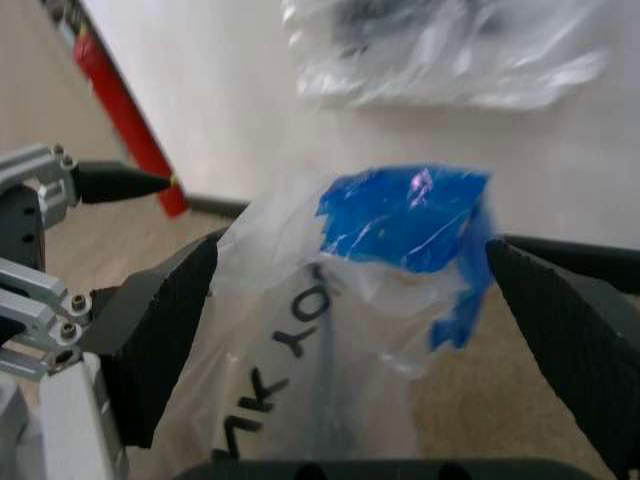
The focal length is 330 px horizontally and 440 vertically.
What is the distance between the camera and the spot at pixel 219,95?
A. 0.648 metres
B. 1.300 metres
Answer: A. 0.648 metres
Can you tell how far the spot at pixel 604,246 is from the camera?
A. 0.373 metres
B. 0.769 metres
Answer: A. 0.373 metres
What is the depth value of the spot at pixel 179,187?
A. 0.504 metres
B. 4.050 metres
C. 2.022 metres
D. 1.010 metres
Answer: D. 1.010 metres
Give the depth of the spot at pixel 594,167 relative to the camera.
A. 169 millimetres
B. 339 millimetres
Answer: B. 339 millimetres
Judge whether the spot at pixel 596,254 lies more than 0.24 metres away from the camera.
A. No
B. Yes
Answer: B. Yes
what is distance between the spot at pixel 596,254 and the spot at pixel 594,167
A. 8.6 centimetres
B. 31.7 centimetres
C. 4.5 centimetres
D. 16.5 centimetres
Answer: A. 8.6 centimetres
